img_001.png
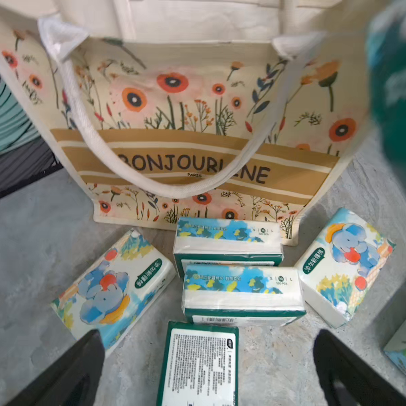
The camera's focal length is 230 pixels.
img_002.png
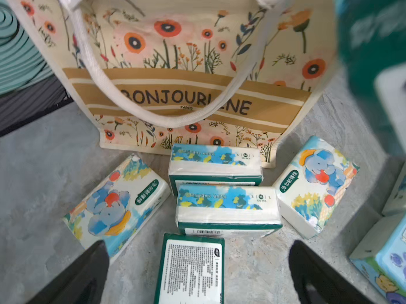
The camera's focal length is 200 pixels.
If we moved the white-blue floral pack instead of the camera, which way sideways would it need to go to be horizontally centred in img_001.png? right
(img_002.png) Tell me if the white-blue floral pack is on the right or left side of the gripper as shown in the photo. left
